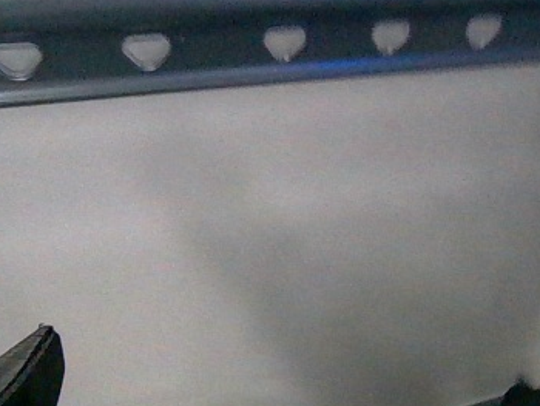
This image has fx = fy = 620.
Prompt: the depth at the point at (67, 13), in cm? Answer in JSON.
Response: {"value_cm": 24}

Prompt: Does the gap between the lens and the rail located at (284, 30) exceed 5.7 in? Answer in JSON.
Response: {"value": true}

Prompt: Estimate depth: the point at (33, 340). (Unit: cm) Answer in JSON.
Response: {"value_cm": 9}

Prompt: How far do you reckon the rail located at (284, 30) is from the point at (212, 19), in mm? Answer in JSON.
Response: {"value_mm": 37}

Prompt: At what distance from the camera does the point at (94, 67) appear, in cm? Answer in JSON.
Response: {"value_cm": 26}

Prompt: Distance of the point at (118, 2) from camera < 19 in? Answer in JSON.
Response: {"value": true}

